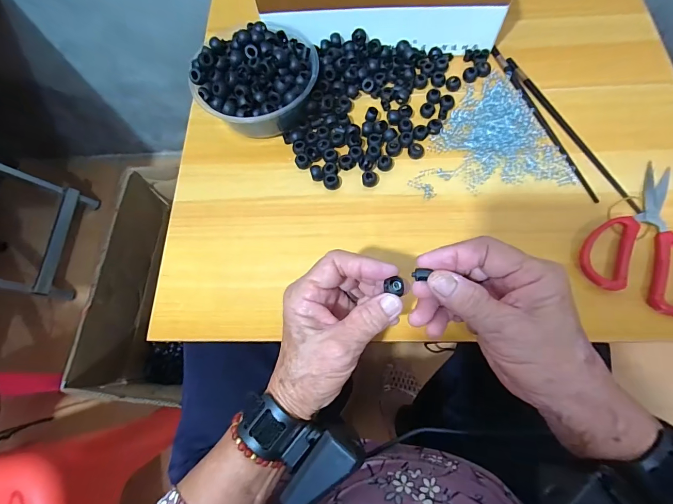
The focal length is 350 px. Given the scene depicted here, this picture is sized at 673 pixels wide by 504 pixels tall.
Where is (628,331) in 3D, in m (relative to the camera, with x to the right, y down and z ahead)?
(0.284, 0.077, 0.338)

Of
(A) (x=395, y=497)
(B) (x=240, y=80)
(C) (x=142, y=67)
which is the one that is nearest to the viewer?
(A) (x=395, y=497)

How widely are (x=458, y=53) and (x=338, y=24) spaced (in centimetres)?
15.6

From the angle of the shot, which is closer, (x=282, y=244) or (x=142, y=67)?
(x=282, y=244)

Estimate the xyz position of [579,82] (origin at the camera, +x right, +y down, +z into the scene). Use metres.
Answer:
(0.302, -0.210, 0.432)

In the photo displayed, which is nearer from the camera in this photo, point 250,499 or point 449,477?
point 250,499

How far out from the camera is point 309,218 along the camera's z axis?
1.277 feet

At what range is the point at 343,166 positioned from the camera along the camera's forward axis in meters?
0.395

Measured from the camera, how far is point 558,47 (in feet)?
1.481

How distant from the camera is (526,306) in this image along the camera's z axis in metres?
0.226

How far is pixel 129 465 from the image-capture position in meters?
0.585

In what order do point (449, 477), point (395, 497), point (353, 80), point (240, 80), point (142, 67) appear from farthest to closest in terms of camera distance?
point (142, 67), point (353, 80), point (240, 80), point (449, 477), point (395, 497)

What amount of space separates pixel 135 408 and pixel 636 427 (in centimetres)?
102.3

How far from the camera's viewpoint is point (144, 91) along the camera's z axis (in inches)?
33.20

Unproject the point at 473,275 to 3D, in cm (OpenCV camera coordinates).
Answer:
(10.3, 1.8, 26.4)

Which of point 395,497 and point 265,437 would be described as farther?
point 395,497

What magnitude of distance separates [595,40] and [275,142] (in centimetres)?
43.3

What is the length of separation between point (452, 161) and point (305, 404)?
0.984 feet

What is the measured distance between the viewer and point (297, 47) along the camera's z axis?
397 mm

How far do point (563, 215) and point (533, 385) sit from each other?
228 millimetres

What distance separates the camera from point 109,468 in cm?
55.7

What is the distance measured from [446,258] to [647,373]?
2.782 ft

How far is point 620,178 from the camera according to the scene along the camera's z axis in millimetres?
377
